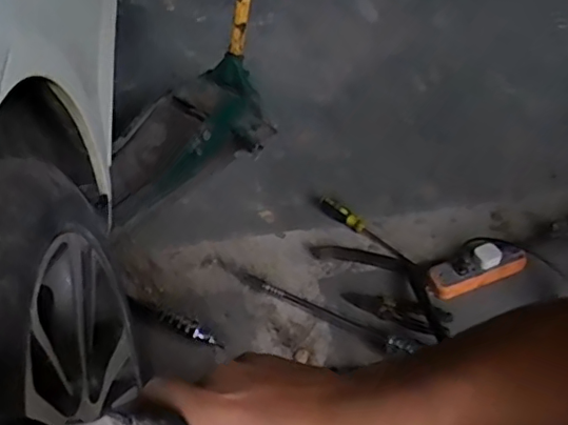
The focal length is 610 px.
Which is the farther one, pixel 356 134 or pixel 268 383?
pixel 356 134

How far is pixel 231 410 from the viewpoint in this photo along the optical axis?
0.934 feet

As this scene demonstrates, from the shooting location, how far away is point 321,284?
4.012ft

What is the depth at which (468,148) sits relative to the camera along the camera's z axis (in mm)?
1620

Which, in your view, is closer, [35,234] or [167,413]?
[167,413]

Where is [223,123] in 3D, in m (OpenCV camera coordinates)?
(-0.149, -0.221, 1.517)

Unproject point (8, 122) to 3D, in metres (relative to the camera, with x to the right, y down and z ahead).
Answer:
(-0.364, -0.119, 0.804)

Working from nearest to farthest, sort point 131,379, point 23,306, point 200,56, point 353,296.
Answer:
1. point 23,306
2. point 131,379
3. point 353,296
4. point 200,56

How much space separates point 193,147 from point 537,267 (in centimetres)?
78.9

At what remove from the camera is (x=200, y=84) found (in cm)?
154.7

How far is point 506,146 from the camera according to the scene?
1.488 metres

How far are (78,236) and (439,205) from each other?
35.78 inches

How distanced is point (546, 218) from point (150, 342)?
820 millimetres

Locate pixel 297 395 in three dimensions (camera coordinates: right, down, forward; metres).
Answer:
(0.007, 0.088, 0.296)

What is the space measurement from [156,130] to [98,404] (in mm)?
844

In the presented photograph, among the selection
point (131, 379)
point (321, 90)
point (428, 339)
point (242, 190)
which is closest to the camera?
point (131, 379)

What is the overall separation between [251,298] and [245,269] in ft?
0.244

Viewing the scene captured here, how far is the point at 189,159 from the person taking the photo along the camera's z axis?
1.509 m

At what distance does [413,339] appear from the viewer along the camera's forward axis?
1.064 metres

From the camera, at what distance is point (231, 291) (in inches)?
48.57

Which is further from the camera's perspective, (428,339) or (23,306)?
(428,339)

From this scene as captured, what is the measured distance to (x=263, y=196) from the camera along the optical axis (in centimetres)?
158.0

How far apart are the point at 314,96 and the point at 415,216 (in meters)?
0.569
